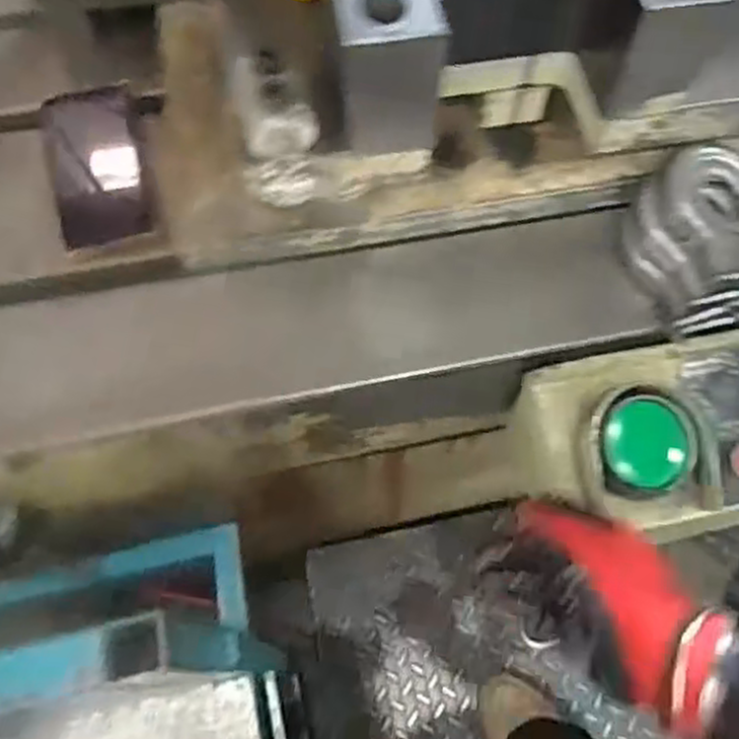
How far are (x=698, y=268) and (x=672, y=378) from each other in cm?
9.5

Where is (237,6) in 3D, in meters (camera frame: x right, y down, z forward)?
(-0.096, -0.264, 0.544)

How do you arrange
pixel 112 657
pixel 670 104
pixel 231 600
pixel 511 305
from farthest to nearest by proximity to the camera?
pixel 231 600
pixel 511 305
pixel 112 657
pixel 670 104

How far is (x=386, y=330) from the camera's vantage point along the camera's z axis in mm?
675

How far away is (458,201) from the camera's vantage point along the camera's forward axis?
60.6cm

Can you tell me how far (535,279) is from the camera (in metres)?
0.699

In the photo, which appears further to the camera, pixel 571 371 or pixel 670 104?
pixel 571 371

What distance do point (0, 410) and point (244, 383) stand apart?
176 mm

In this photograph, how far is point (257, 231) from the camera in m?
0.575

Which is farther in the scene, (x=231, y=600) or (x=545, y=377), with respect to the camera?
(x=231, y=600)

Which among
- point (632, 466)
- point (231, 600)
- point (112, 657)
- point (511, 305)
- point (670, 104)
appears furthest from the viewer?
point (231, 600)

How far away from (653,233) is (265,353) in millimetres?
323

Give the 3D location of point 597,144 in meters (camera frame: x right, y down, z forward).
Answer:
(0.168, -0.166, 0.543)

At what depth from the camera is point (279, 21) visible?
0.519 metres

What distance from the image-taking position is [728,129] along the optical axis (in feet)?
1.849

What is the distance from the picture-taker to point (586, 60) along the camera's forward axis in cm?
53.2

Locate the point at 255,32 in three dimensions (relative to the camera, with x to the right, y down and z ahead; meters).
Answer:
(-0.080, -0.237, 0.525)

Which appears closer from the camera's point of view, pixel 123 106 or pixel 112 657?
pixel 112 657

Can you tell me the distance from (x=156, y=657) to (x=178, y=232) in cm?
30.5

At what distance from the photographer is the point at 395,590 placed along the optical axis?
1280mm

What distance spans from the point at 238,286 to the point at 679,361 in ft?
1.173

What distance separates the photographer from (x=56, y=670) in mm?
563

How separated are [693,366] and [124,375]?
44.6cm
